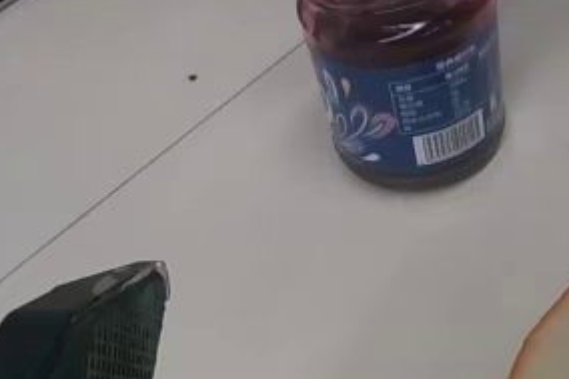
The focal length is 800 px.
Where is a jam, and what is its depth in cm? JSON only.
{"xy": [395, 13], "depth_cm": 21.1}
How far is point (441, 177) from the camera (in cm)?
25.6
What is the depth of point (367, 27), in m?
0.21
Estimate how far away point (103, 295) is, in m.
0.08
